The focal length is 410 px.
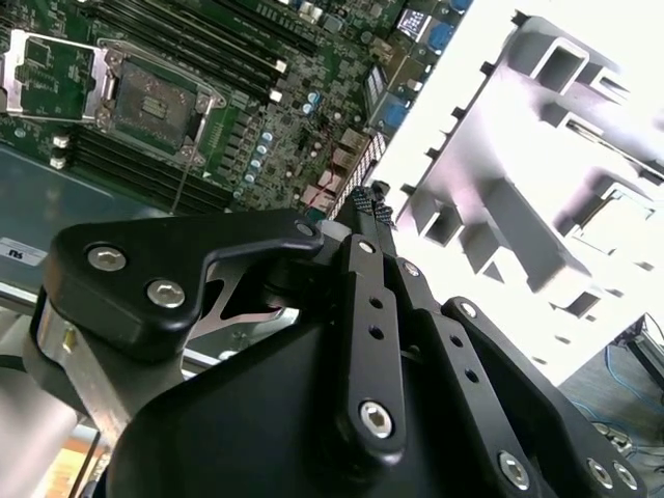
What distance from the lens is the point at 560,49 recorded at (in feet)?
0.940

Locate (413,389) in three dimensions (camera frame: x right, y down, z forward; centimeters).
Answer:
(1.7, 2.9, 8.4)

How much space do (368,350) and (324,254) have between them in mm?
42

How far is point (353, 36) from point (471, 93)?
4.34 inches

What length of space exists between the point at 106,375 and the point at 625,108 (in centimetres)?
40.8

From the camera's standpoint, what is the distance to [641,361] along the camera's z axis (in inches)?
42.76

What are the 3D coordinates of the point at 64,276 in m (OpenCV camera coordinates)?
(-0.045, 0.005, 0.069)

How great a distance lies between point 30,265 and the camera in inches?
10.61

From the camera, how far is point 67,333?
0.073 metres

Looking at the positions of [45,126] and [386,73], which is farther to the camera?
[45,126]

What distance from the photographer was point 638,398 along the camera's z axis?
1737mm

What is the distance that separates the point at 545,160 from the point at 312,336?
0.351 m

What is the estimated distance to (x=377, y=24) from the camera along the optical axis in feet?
0.970

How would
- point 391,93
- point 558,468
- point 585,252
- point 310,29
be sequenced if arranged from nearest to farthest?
point 558,468 < point 391,93 < point 310,29 < point 585,252

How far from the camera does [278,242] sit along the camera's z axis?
10.3 cm

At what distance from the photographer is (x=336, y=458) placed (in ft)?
0.200

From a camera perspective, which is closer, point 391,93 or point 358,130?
point 391,93

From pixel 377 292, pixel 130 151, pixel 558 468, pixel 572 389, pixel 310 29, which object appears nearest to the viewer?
pixel 558 468

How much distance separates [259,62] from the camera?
12.23 inches

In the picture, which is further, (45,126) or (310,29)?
(45,126)

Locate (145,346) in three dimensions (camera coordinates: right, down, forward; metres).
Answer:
(-0.031, 0.016, 0.068)

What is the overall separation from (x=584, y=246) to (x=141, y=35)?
432mm

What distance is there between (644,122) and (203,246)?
39.6 centimetres
